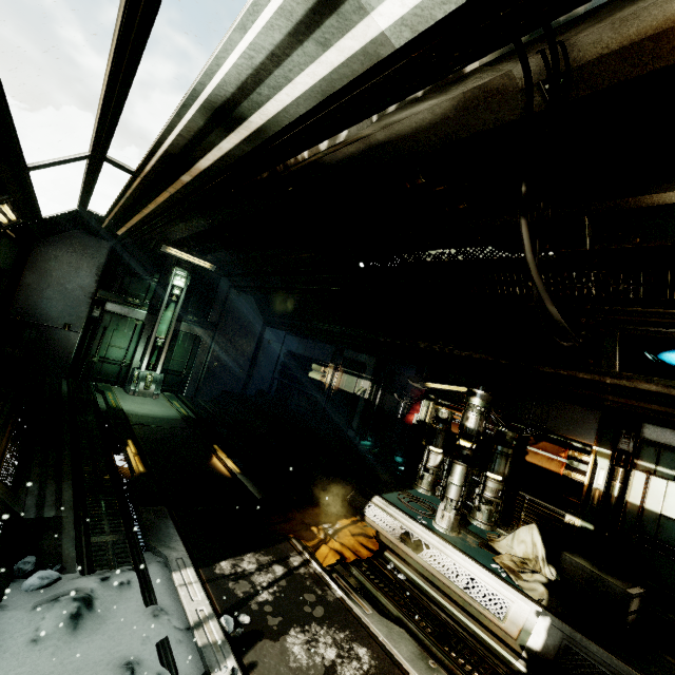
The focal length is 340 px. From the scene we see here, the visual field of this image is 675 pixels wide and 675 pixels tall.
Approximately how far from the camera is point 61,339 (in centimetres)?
927

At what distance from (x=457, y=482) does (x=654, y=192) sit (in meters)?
4.60

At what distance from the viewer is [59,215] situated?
21.0 feet

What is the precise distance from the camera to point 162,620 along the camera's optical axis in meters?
2.93

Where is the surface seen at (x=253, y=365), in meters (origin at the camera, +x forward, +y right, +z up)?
(13.00, -3.23, -1.08)

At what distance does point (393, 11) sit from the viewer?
53.8 inches

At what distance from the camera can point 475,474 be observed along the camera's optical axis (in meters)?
5.88

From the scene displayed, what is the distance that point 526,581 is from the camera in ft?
15.3

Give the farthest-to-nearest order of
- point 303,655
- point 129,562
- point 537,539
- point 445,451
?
point 445,451 > point 537,539 > point 129,562 > point 303,655

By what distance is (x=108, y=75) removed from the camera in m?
2.21

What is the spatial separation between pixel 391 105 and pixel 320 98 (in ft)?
1.90

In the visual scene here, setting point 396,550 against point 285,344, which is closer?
point 396,550

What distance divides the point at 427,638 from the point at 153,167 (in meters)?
5.86

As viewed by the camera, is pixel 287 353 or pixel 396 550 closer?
pixel 396 550

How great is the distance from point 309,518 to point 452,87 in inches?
225

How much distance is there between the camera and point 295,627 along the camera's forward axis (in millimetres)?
3344

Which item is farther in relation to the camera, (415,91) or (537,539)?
(537,539)

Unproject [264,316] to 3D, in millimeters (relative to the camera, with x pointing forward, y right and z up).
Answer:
(12773, -2774, 778)

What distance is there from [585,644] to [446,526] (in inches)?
80.6

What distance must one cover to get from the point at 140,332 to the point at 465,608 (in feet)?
34.6

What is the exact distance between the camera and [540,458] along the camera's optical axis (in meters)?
6.19

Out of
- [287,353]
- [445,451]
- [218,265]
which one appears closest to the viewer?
[445,451]

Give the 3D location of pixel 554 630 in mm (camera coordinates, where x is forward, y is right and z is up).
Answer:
(3938, 2529, -3415)
